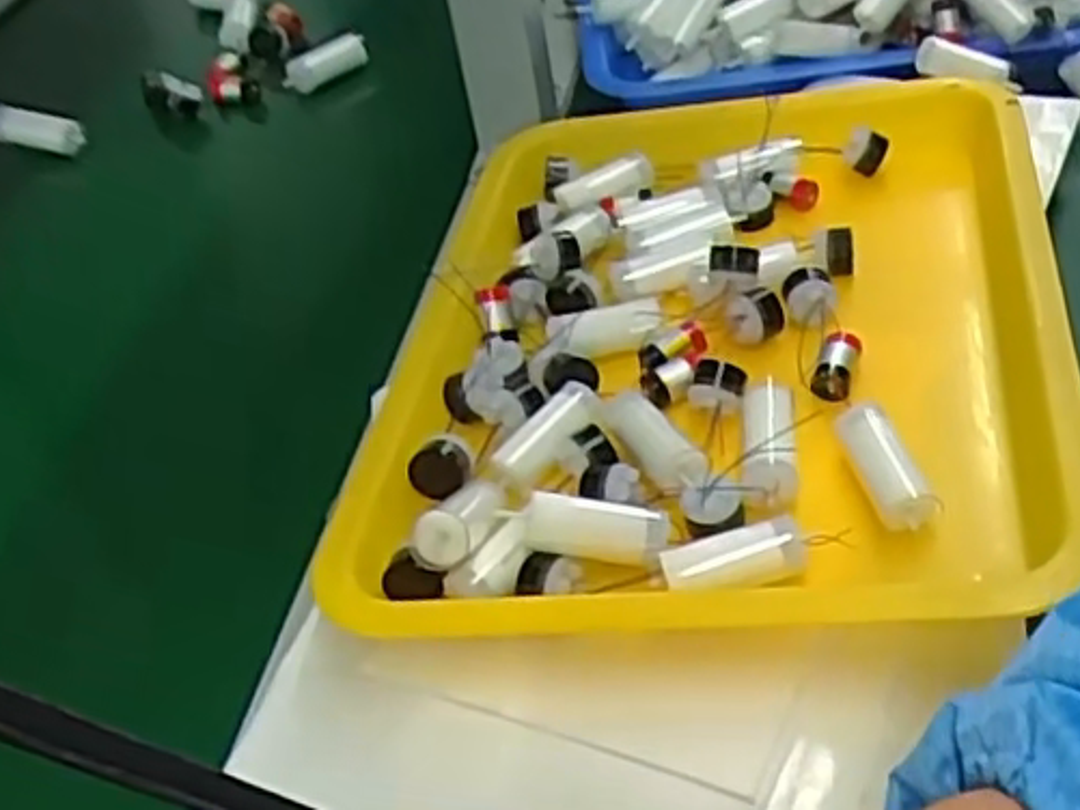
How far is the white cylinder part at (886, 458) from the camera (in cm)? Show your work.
Edge pixels: (851, 404), (918, 528)
Actual size: about 4.9 cm
Size in the image = sqrt((918 - 851)^2 + (528 - 404)^2) = 141 px
Focal length: about 1210 px
Distance from the camera = focal length * actual size / size in the image = 1210 * 4.9 / 141 = 42.0 cm
